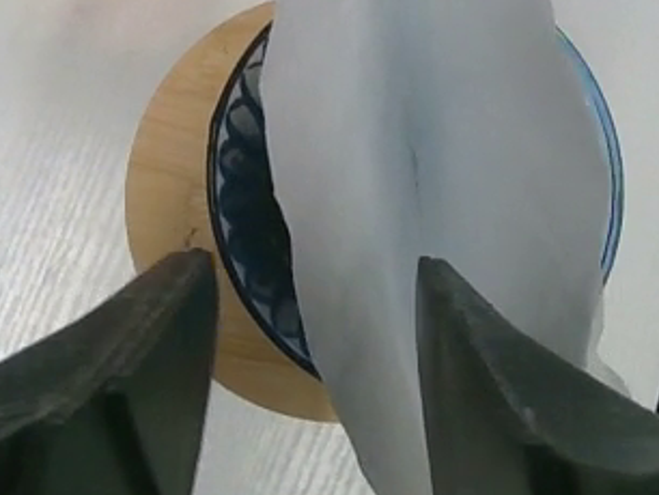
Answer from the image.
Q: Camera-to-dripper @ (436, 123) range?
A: The camera sees the dripper @ (436, 123) at a depth of 14.4 cm.
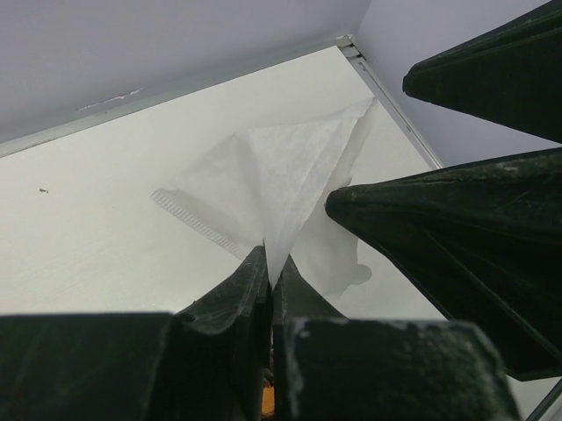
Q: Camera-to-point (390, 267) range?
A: The camera sees point (390, 267) at a depth of 53.5 cm.
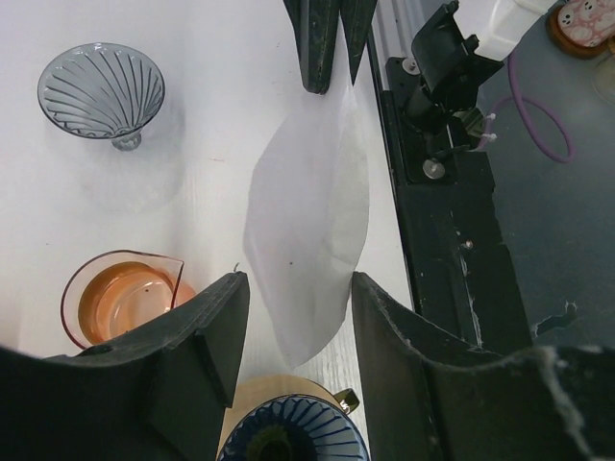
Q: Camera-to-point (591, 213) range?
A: The camera sees point (591, 213) at a depth of 51.3 cm.
